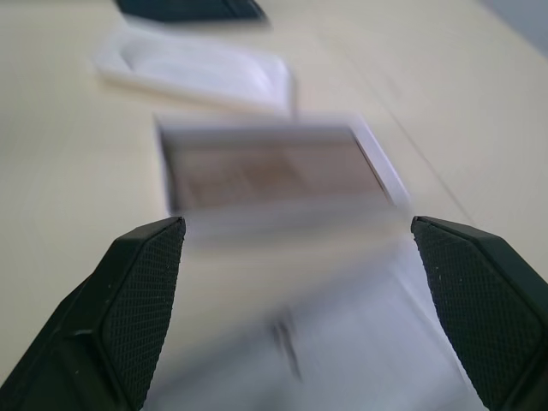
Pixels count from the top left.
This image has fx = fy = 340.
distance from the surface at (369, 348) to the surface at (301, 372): 0.044 metres
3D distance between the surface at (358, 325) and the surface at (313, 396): 0.050 metres
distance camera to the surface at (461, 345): 0.077 metres
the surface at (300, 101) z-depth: 0.324 metres
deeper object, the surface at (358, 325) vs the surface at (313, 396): the surface at (358, 325)
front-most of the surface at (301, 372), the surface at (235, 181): the surface at (301, 372)
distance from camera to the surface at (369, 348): 0.196 metres
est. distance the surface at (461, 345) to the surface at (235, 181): 0.189 metres
